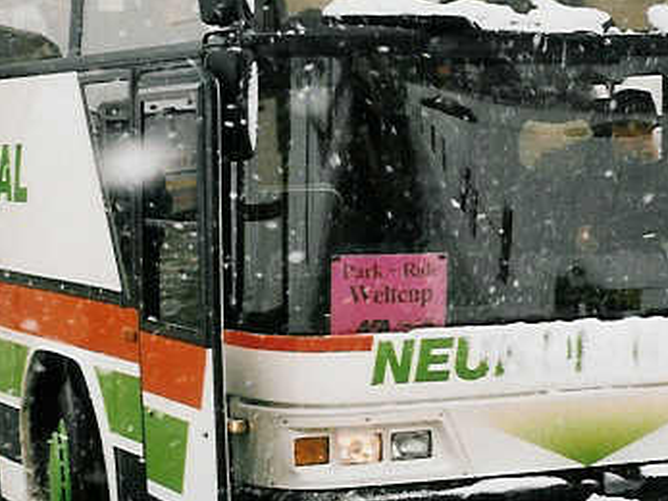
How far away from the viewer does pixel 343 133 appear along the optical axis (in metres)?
5.02

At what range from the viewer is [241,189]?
5.04 meters

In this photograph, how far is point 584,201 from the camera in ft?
17.4

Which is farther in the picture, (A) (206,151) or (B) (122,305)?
(B) (122,305)

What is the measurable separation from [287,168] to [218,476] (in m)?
0.99

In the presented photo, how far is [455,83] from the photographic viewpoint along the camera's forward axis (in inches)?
201

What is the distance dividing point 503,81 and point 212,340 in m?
1.24

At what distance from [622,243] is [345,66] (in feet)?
3.71

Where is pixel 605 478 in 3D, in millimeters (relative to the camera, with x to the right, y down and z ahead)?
(898, 755, 5348)

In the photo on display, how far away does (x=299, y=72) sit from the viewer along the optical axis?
16.3 ft

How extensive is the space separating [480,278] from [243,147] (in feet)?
2.91

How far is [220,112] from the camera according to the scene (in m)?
4.91

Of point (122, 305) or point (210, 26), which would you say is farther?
point (122, 305)

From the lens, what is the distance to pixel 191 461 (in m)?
5.31

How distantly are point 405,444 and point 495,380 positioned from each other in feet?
1.18

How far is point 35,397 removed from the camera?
23.2 ft

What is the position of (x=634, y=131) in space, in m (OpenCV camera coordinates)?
(0.99, -0.39, 5.37)

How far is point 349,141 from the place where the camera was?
503cm

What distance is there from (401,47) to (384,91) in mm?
147

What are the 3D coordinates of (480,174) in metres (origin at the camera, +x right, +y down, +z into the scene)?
(0.47, -0.24, 5.15)
